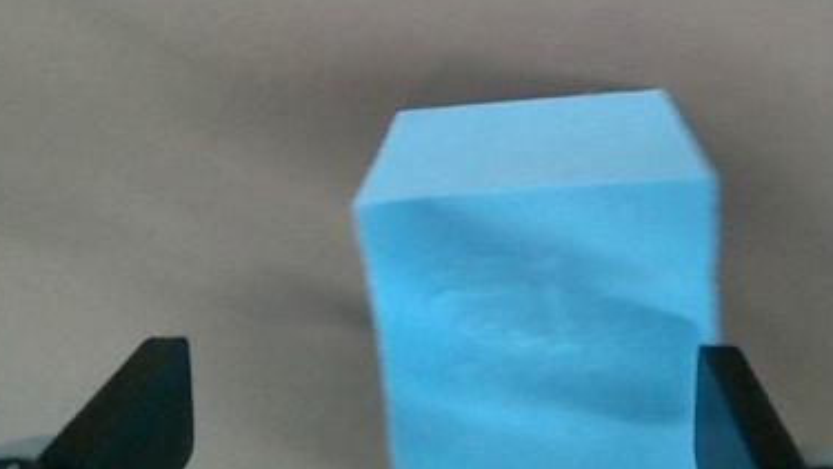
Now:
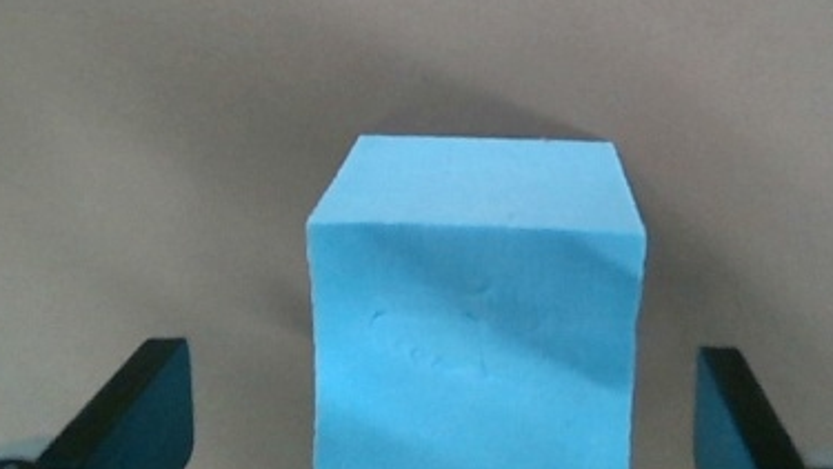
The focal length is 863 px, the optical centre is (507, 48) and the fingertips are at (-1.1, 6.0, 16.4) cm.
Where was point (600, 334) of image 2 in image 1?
[674, 286]
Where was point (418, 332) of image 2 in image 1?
[483, 304]
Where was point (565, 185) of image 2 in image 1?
[619, 138]
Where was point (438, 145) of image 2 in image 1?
[479, 113]
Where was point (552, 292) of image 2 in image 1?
[619, 248]
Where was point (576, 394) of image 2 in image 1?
[655, 353]
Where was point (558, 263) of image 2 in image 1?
[623, 218]
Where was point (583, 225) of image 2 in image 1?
[643, 177]
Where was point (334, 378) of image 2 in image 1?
[401, 358]
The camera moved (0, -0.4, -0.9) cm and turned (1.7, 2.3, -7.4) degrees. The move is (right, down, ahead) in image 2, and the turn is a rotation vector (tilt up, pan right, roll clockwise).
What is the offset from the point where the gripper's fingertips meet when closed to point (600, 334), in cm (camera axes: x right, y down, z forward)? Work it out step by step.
Same point in image 1: (674, 286)
Lens distortion: small
Without the rotation = (674, 286) rotated by (-1.7, -2.3, 7.4) degrees = (606, 330)
Disparity in x = 606 - 600 = 6 px, too small to triangulate
Estimated depth ~ 15.6 cm
Right of the camera = (x - centre x) * depth / focal length = (600 - 507) * 15.6 / 863 = 1.7 cm
Down from the camera = (y - centre y) * depth / focal length = (334 - 48) * 15.6 / 863 = 5.2 cm
From the fingertips = (right, down, depth) - fingertips = (1.7, 5.2, 15.6) - (-1.1, 6.0, 16.4) = (2.8, -0.8, -0.8) cm
Would the fingertips close on that exact spot? maybe
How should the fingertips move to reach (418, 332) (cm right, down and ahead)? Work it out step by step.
Same point in image 1: (483, 304)
Lens distortion: small
Without the rotation = (483, 304) rotated by (-1.7, -2.3, 7.4) degrees = (413, 325)
Disparity in y = 325 - 332 = -7 px, too small to triangulate
Estimated depth ~ 15.6 cm
Right of the camera = (x - centre x) * depth / focal length = (418 - 507) * 15.6 / 863 = -1.6 cm
Down from the camera = (y - centre y) * depth / focal length = (332 - 48) * 15.6 / 863 = 5.1 cm
From the fingertips = (right, down, depth) - fingertips = (-1.6, 5.1, 15.6) - (-1.1, 6.0, 16.4) = (-0.5, -0.9, -0.8) cm
Would the fingertips close on that exact spot? yes
